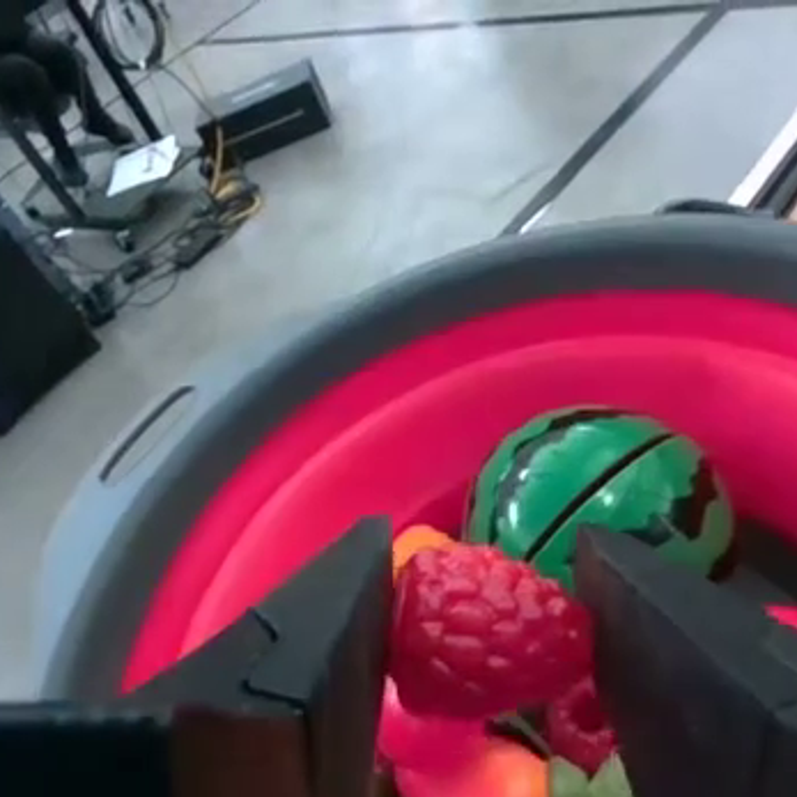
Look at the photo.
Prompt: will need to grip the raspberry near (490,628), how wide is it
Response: about 1.0 inches

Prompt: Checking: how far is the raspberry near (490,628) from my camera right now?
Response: about 3.6 inches

